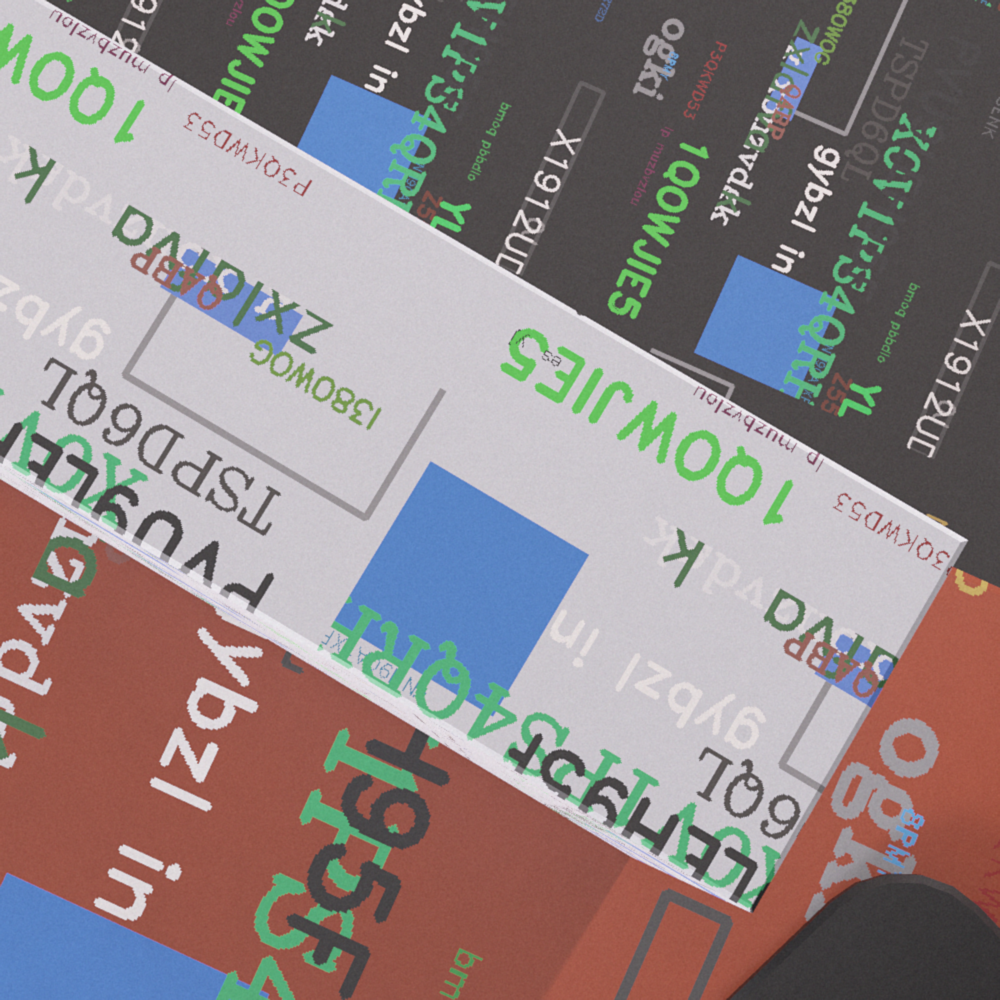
1. Depth to the spot at pixel [973, 560], please.
133.0 cm
2. What distance separates the spot at pixel [204, 381] from the spot at pixel [973, 560]?
104.2 cm
3. Depth reading at the spot at pixel [204, 381]?
33.0 cm
4. Which is farther out, the spot at pixel [743, 397] or the spot at pixel [890, 979]?
The spot at pixel [743, 397]
5. What depth would a depth sensor at the camera report for the spot at pixel [762, 984]?
61.3 cm
6. Give the 3D distance separating the spot at pixel [890, 979] and the spot at pixel [743, 397].
74.8 cm
